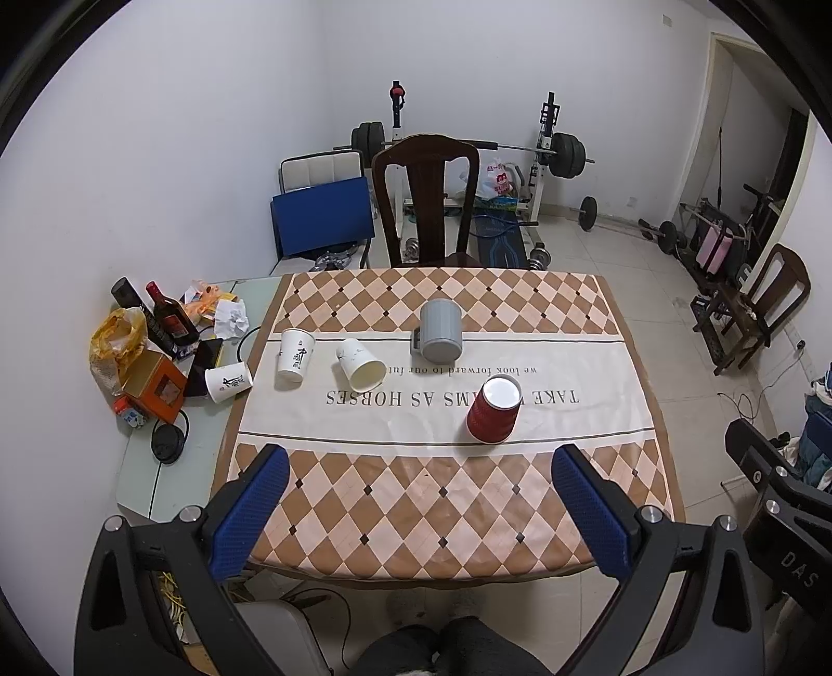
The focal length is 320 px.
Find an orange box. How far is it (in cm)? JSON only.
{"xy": [154, 384], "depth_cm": 48.2}
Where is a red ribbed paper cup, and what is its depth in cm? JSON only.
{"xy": [492, 414], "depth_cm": 46.0}
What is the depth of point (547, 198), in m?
2.28
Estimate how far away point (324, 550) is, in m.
0.41
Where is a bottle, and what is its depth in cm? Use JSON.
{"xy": [169, 313], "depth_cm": 58.6}
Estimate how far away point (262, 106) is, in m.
0.91
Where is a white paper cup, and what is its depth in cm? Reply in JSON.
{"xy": [365, 372], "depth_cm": 57.3}
